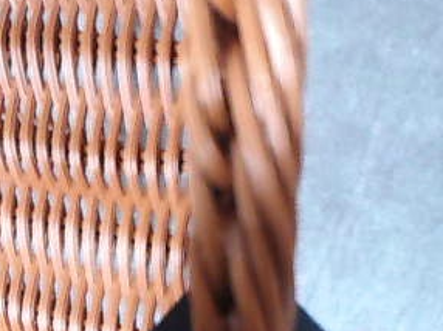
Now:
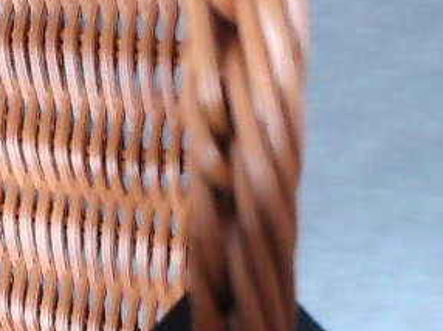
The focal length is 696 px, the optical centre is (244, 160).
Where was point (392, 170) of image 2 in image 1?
hidden
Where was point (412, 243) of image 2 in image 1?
hidden
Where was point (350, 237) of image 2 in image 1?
hidden
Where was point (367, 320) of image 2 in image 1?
out of view
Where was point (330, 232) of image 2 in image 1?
hidden
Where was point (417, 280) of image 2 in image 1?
out of view
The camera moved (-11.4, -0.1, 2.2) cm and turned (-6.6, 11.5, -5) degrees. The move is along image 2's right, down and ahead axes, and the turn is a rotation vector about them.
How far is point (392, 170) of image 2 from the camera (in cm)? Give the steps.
Match in image 1: hidden, so can't triangulate
Estimated depth: about 28.7 cm
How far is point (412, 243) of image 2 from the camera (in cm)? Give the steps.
Match in image 1: hidden, so can't triangulate
Estimated depth: about 29.2 cm
